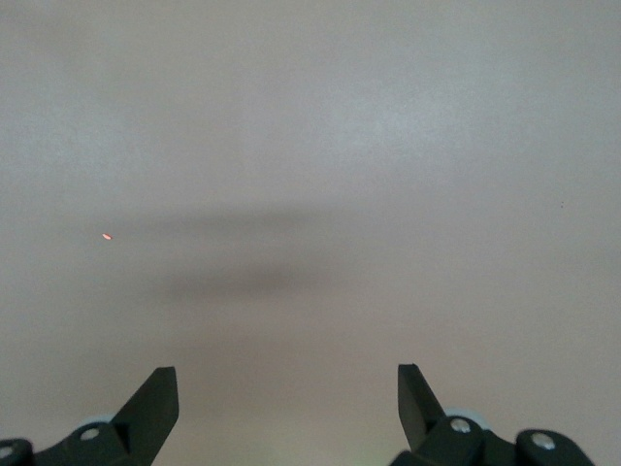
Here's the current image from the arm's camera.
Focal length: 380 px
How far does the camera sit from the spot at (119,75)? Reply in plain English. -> Looking through the camera, the spot at (119,75) is about 54.8 cm away.
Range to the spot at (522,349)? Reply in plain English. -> The distance between the lens and the spot at (522,349) is 59.9 cm.
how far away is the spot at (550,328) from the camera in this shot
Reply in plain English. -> Looking through the camera, the spot at (550,328) is about 58.9 cm away.
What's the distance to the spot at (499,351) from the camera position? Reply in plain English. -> The distance between the lens and the spot at (499,351) is 60.2 cm.
